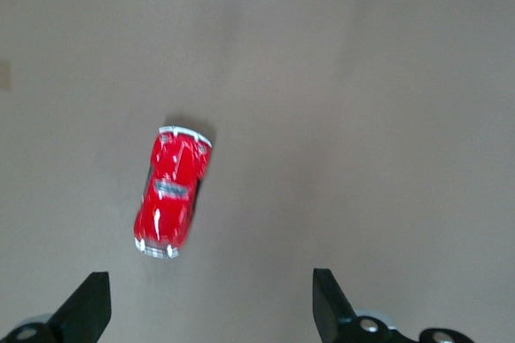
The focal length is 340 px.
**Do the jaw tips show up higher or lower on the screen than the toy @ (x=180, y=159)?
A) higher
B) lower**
B) lower

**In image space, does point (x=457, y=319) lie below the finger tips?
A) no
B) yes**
B) yes

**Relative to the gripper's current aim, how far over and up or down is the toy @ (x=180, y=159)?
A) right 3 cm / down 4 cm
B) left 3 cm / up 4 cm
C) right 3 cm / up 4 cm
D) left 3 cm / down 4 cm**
B) left 3 cm / up 4 cm

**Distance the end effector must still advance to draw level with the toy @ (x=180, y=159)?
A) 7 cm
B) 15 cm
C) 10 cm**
C) 10 cm

